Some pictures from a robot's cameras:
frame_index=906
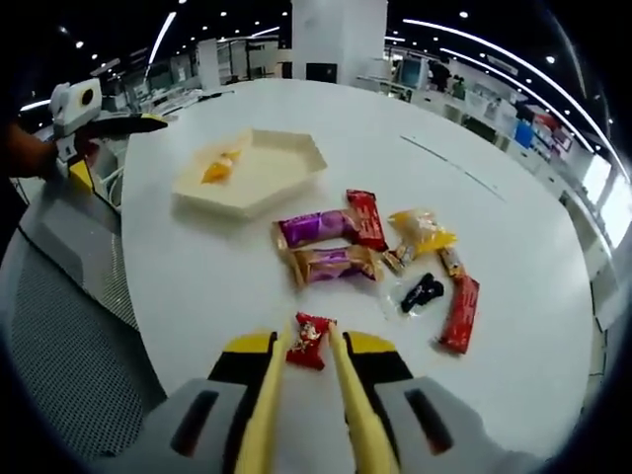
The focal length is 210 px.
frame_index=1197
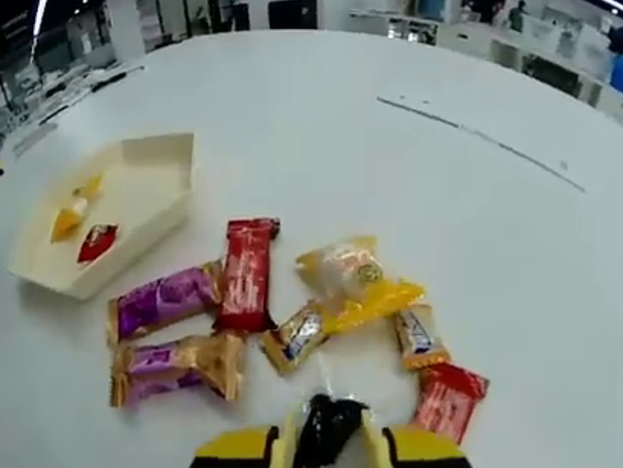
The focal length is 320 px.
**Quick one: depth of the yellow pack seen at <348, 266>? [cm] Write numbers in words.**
seventeen centimetres

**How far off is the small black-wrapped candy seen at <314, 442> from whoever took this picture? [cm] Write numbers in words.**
twelve centimetres

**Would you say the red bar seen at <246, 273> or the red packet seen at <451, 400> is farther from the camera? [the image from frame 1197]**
the red bar

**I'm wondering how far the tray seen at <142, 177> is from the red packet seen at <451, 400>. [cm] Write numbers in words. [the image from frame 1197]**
thirty-three centimetres

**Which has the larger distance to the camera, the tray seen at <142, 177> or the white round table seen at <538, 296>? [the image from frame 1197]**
the tray

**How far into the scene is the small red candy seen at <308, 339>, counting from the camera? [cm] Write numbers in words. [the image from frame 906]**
fourteen centimetres

